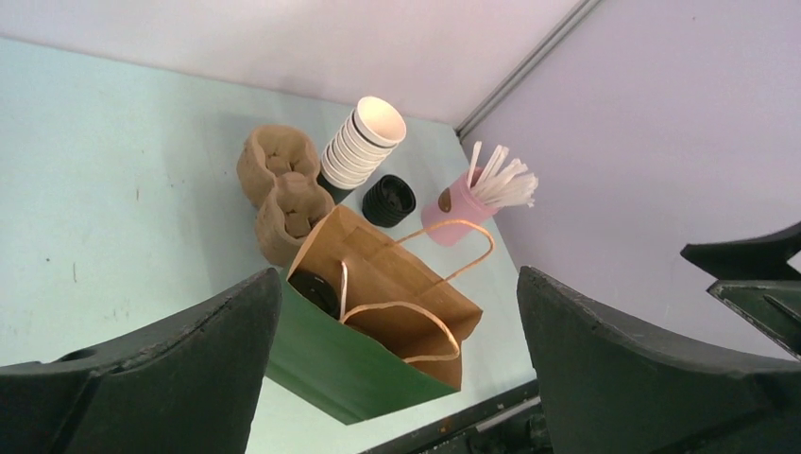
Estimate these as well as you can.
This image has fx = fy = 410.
**Compared with the jaws, is the brown paper bag at (390, 278) on the left or the right?**
Left.

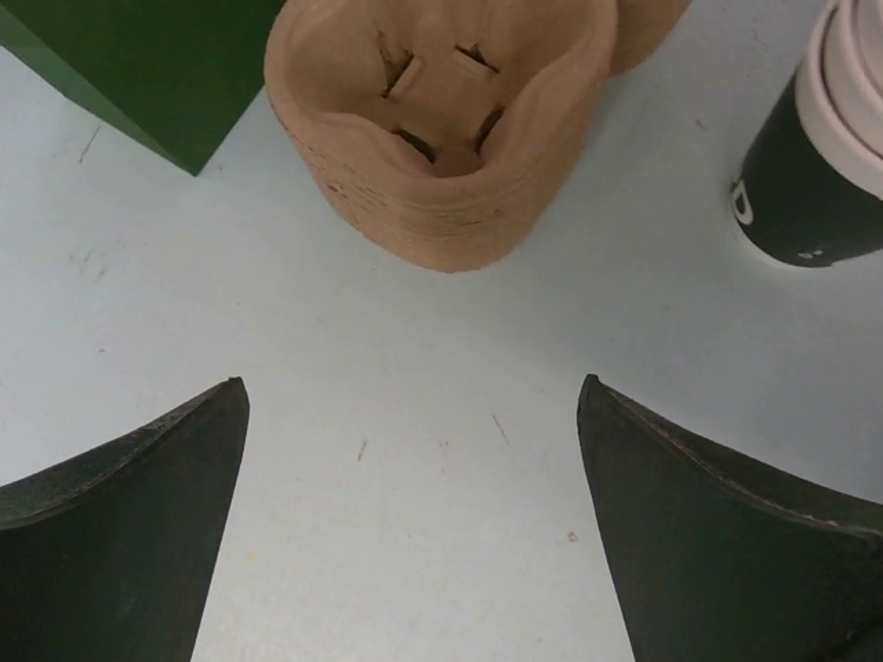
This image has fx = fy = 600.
**Compared with the jaws, is the dark paper cup at (827, 206) on the left or the right?**
Right.

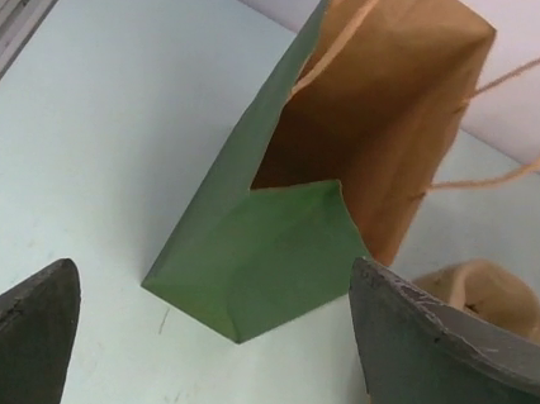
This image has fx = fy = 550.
**Compared with the jaws, is the green paper bag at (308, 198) on the left or the right?**
Right.

